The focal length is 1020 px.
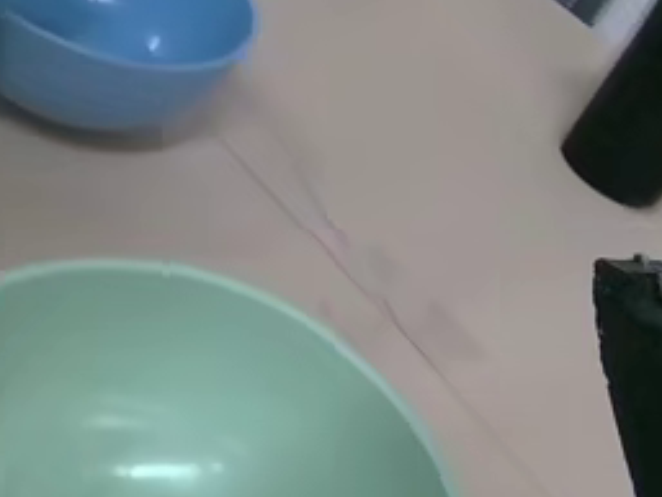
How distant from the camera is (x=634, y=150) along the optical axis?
1.735 feet

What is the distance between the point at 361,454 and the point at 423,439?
17 millimetres

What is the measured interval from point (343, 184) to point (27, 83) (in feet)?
0.528

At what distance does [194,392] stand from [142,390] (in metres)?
0.014

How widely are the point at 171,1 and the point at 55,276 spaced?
0.693 ft

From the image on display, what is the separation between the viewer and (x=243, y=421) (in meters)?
0.277

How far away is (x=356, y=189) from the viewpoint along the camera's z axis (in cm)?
45.4

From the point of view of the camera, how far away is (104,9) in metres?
0.417

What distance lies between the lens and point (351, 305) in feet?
1.292

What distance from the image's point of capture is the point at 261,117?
0.458m

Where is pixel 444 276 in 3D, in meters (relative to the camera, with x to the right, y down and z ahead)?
(0.045, 0.011, 0.439)

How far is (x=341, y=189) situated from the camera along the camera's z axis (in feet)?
1.471

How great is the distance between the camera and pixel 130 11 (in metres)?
0.423

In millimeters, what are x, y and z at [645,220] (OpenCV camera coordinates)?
(162, -16, 567)

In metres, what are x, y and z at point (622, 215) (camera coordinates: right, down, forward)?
(0.148, -0.018, 0.558)

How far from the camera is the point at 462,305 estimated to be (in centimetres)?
43.2
